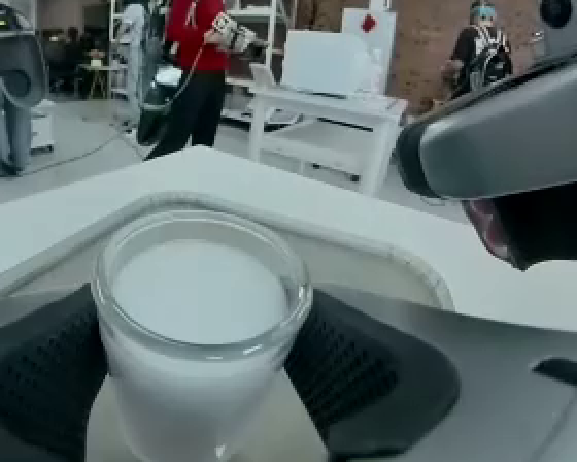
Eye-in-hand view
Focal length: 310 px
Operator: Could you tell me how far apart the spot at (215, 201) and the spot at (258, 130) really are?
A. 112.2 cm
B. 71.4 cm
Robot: A. 112.2 cm
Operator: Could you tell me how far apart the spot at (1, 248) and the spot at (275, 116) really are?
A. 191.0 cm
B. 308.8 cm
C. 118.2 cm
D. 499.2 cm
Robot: B. 308.8 cm
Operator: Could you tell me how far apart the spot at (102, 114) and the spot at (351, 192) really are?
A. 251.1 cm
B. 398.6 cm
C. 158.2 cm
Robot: B. 398.6 cm
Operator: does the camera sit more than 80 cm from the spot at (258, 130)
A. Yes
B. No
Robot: A. Yes
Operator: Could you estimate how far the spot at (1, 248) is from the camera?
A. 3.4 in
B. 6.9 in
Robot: B. 6.9 in
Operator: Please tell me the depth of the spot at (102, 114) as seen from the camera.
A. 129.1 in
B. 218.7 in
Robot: A. 129.1 in
